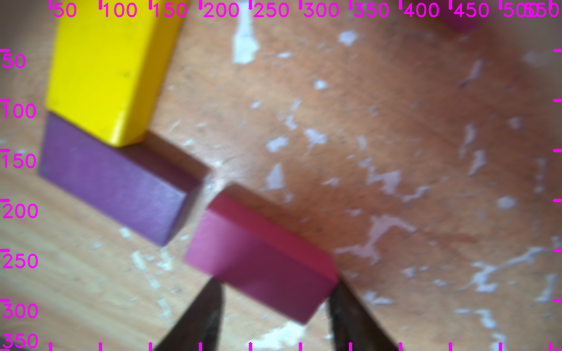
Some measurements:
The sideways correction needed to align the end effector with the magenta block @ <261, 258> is 7mm left.
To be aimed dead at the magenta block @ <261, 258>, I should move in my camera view up.
